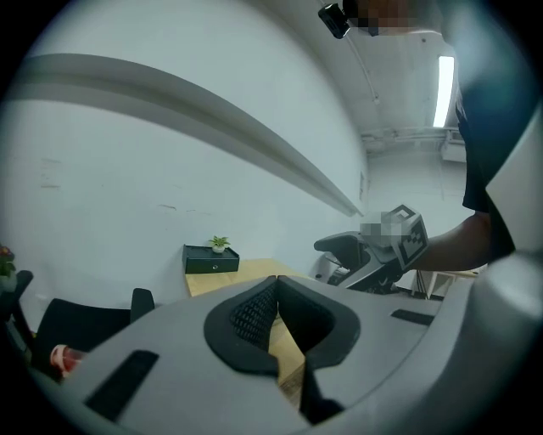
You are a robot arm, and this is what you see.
Query: Which one is less deep in the scene, the point at (277, 175) or the point at (361, 250)?
Result: point at (361, 250)
Query: Roughly how much farther back than the pale wooden counter at (223, 279) is the point at (229, 208)? I need it in mm. Number only.
Result: 203
Query: From the camera's point of view, which is nearer: the dark green rectangular case at (210, 260) or the point at (373, 128)?
Result: dark green rectangular case at (210, 260)
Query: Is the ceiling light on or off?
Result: On
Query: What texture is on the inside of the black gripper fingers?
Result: A bumpy grid-like texture
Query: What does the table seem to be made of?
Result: It seems to be made of light-coloured wood.
